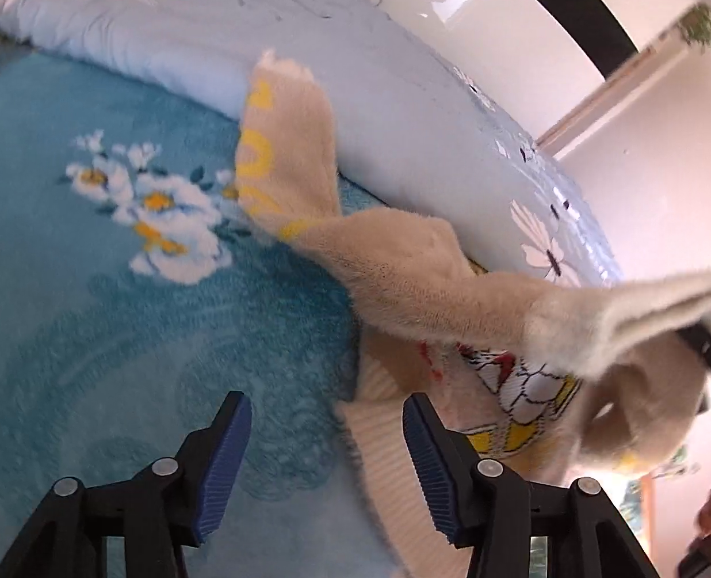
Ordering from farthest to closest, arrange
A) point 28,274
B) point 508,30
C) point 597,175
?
point 597,175
point 508,30
point 28,274

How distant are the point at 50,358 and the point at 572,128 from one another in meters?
3.881

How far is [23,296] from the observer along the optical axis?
0.207 m

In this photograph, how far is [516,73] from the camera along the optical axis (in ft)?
4.614

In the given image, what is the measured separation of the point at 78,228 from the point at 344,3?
1.098m

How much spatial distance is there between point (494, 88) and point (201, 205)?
1718mm

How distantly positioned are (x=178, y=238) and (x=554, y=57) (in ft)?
6.214

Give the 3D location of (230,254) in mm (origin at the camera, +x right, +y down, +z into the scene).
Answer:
(-130, -37, 354)

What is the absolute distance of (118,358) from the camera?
24.3 cm

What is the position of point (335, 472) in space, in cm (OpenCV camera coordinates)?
(-1.6, 17.1, 29.8)

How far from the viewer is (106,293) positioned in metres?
0.260

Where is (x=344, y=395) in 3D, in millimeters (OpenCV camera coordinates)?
(-10, 107, 342)

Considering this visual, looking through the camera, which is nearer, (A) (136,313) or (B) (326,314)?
(A) (136,313)

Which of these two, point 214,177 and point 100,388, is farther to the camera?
point 214,177

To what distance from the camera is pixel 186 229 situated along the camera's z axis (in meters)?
0.337

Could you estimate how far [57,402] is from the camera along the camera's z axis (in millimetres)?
193

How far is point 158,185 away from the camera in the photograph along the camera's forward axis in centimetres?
34.1

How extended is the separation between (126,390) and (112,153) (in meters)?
0.281

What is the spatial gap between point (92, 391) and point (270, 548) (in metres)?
0.198

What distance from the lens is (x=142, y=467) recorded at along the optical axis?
0.212 metres

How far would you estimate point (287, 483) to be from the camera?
27.0 centimetres

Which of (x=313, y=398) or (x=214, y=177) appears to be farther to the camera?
(x=214, y=177)

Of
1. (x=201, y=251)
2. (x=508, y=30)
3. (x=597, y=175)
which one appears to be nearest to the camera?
(x=201, y=251)
